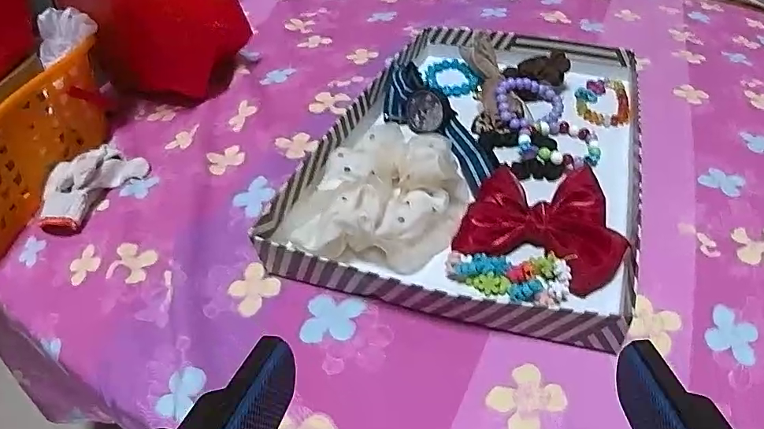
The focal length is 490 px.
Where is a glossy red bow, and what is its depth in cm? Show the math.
Pixel: (540, 223)
Opposite edges: (478, 194), (629, 247)
Size in pixels = √((629 - 478)² + (247 - 194)²) = 160 px
Physical size ≈ 10.5 cm
Depth = focal length × physical size / size in pixels = 490 × 10.5 / 160 = 32.2 cm
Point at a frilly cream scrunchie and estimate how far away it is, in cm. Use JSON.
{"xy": [382, 198], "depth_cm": 29.8}
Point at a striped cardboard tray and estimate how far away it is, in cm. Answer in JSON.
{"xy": [436, 298], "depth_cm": 25.7}
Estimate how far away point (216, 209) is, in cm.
35.1
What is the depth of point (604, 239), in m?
0.28
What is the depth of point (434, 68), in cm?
48.1
